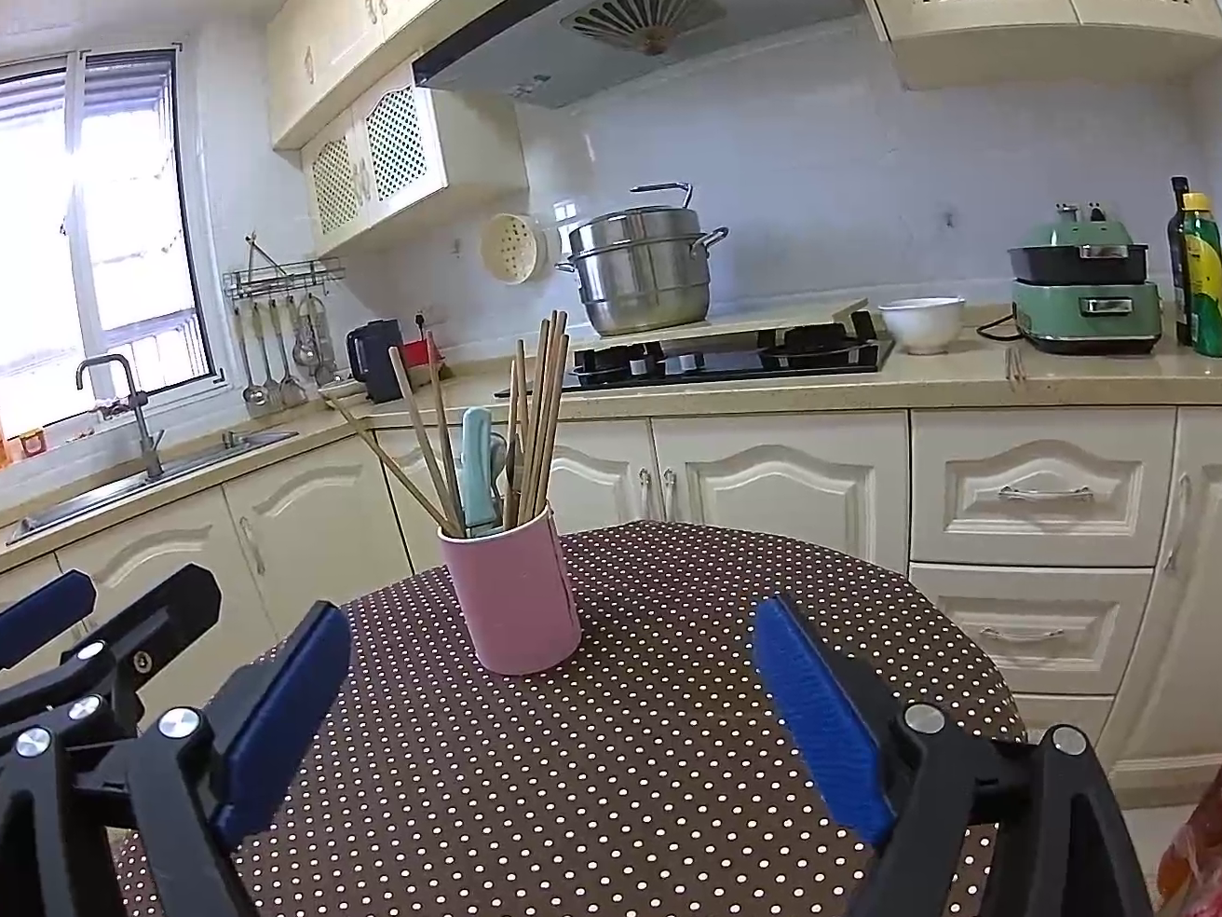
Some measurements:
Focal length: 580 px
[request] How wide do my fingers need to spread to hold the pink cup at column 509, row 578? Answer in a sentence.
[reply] The estimated width of the pink cup at column 509, row 578 is 7.7 cm.
